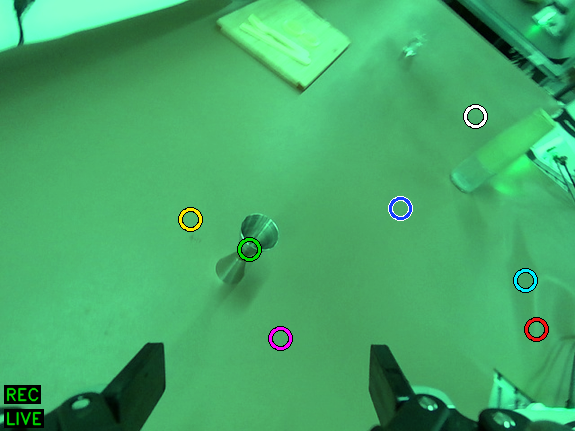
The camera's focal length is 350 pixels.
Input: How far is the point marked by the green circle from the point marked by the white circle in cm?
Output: Around 105.3cm.
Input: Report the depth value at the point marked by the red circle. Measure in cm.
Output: About 70.8cm.
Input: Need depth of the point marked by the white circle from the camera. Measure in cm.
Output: The camera is 113.1cm from the point marked by the white circle.
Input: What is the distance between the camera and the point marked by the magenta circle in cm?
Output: Around 46.9cm.
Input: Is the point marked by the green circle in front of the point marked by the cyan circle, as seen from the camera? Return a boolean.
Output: true
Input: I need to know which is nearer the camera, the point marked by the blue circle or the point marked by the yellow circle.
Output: The point marked by the yellow circle is the nearer one.
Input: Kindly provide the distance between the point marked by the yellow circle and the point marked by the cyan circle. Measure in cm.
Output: Close to 74.3cm.
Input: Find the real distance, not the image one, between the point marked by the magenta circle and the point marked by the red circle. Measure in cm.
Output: About 57.5cm, straight-line.
